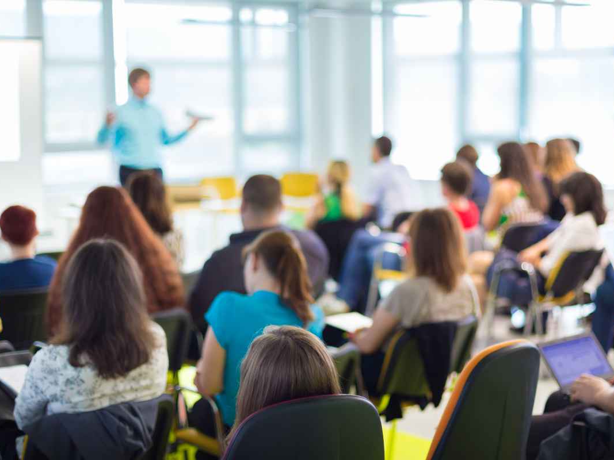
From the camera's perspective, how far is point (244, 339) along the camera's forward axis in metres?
2.83

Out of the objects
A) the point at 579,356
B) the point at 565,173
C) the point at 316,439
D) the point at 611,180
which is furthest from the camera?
the point at 611,180

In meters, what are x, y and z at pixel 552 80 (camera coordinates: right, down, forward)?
(2.73, -1.67, 9.56)

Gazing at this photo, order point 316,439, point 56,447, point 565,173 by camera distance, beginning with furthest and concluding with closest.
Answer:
point 565,173 > point 56,447 > point 316,439

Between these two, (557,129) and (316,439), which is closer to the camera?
(316,439)

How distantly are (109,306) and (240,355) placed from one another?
534 millimetres

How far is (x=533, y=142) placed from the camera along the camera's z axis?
23.8 feet

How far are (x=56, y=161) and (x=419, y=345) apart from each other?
6.44 meters

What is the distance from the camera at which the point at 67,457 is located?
2.41 meters

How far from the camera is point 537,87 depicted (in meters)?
9.68

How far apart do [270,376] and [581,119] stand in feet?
27.5

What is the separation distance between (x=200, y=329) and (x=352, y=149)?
284 inches

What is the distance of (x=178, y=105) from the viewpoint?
10012mm

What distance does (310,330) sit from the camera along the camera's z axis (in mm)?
3031

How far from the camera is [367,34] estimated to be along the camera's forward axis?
11.0m

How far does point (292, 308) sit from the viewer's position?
2.89 meters

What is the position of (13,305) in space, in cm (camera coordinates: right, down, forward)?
(-124, 32, 364)

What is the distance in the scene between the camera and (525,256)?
17.8 feet

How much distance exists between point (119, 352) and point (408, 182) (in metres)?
5.08

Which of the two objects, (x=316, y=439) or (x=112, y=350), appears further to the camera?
(x=112, y=350)

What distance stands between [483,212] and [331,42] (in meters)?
4.83

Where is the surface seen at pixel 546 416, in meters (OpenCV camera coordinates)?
(0.78, 0.61, 2.79)

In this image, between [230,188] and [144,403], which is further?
[230,188]
